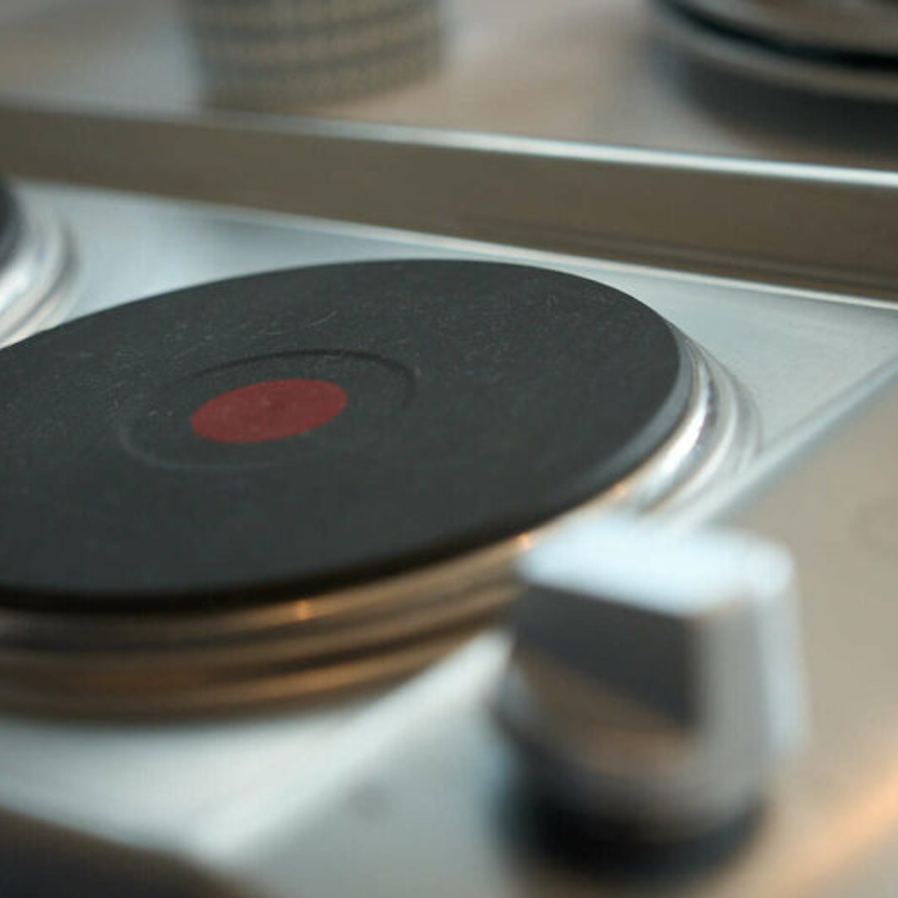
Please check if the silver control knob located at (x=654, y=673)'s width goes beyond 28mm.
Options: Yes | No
Yes
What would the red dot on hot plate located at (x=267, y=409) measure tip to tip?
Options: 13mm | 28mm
28mm
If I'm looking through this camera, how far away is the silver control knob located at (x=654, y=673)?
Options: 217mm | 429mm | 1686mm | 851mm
429mm
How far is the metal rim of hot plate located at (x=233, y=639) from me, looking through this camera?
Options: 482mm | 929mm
482mm
